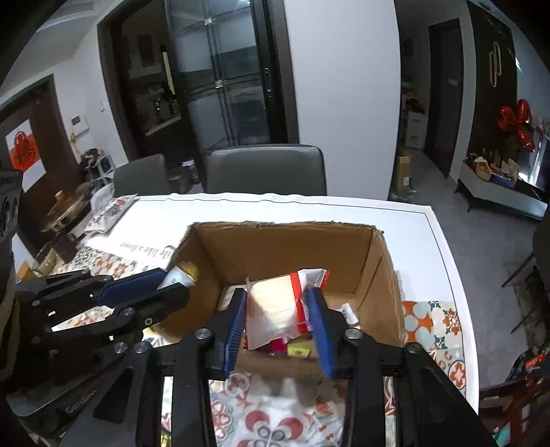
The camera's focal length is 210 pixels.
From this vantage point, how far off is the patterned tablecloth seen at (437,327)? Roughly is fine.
Approximately 26 cm
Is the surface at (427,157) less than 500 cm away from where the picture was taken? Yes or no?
Yes
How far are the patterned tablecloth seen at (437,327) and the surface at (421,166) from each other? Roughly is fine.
Approximately 277 cm
